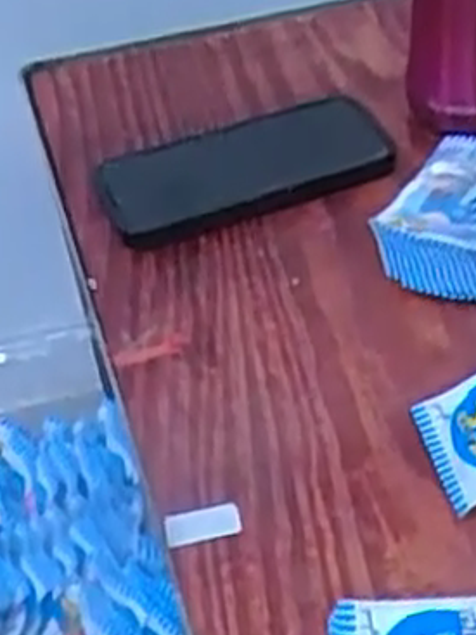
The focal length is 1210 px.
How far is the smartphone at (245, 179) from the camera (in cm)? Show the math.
Edge pixels: (104, 211), (383, 126)
True size across the view ≈ 16.9 cm
Apparent size = √((383 - 104)² + (211 - 126)²) = 292 px
Distance from the camera = focal length × true size / apparent size = 1210 × 16.9 / 292 = 70.0 cm
